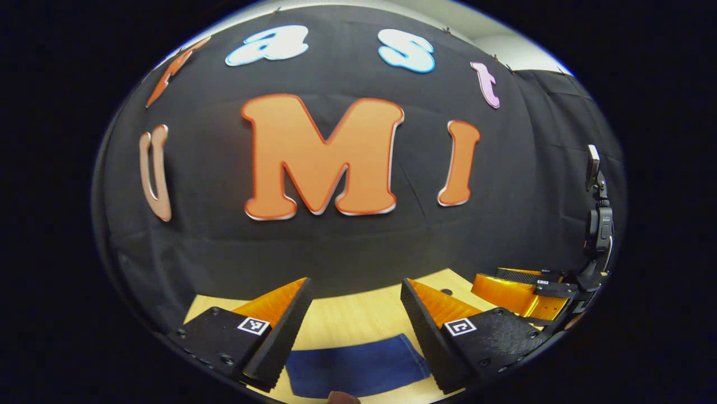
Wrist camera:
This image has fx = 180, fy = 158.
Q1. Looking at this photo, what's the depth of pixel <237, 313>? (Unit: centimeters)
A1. 6

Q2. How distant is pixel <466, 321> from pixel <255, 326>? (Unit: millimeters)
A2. 105

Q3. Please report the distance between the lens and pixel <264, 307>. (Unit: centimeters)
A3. 9

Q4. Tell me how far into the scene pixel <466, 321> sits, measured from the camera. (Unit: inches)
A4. 2

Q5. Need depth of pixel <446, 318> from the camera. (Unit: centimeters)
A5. 7

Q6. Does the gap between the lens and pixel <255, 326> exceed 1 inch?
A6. Yes.

